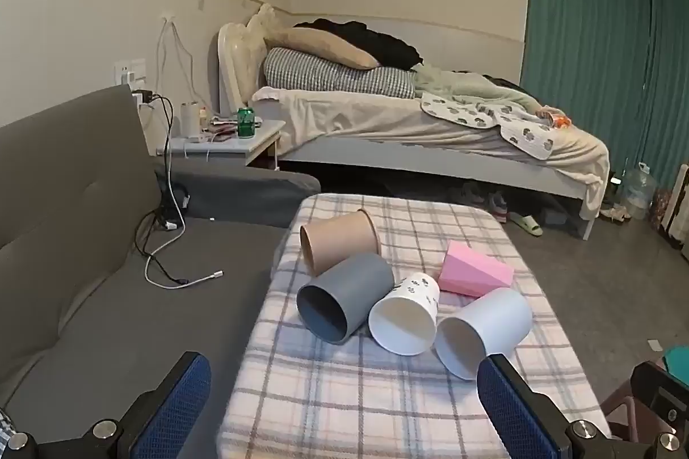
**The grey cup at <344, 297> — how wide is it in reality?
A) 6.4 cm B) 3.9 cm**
A

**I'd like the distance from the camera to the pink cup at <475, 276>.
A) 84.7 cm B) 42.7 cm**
B

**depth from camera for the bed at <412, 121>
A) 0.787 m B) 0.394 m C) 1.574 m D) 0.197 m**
C

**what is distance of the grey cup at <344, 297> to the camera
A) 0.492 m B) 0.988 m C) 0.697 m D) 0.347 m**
D

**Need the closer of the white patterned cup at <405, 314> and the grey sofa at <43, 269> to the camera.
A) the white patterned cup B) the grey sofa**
A

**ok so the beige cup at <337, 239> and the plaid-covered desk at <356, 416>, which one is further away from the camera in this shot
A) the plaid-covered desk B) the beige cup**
B

